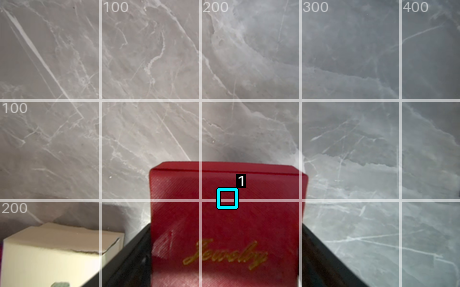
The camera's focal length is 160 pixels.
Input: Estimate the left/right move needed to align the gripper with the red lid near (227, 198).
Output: 0.1 cm right.
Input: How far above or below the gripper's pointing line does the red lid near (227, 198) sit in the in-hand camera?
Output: 2.5 cm up.
